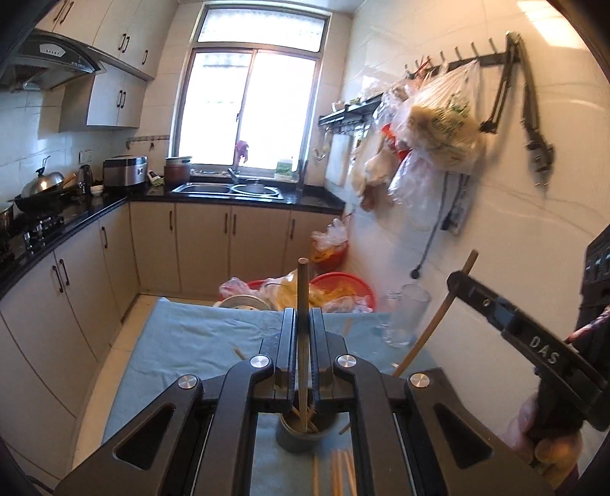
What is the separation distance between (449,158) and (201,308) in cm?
74.1

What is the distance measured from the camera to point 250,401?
0.204 ft

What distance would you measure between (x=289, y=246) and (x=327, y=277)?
53.9 centimetres

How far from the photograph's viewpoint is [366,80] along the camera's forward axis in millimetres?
1152

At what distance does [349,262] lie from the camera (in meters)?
1.346

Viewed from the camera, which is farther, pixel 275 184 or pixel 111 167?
pixel 275 184

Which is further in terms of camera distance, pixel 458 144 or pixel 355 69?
pixel 355 69

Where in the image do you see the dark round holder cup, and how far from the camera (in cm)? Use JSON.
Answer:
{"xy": [305, 439], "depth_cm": 23.2}

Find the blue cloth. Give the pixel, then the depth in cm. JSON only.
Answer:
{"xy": [183, 343], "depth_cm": 42.6}

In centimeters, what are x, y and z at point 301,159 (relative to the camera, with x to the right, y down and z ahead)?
(-1.6, -77.9, 182.6)

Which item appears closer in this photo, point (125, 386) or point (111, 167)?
point (125, 386)

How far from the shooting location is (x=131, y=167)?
110.8cm

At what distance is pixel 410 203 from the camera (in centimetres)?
68.0

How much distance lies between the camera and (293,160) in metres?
1.853

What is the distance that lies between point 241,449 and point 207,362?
0.433 meters

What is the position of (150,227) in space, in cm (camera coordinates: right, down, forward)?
(-100.1, -17.6, 128.9)

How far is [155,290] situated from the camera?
4.925ft

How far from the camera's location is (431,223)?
0.662 m

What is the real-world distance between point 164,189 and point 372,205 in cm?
135.2
